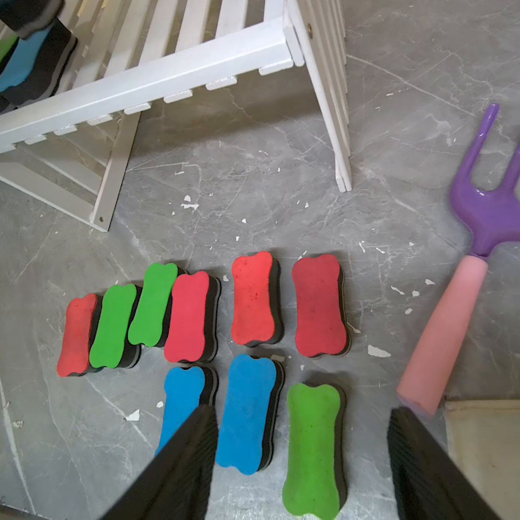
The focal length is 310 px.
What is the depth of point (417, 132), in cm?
28.0
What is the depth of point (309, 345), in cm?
22.5
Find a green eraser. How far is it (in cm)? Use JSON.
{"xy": [316, 492], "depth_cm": 18.9}
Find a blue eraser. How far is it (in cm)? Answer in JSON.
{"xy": [255, 374], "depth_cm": 23.0}
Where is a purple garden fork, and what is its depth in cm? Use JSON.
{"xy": [499, 219], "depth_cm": 22.2}
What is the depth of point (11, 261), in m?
0.394
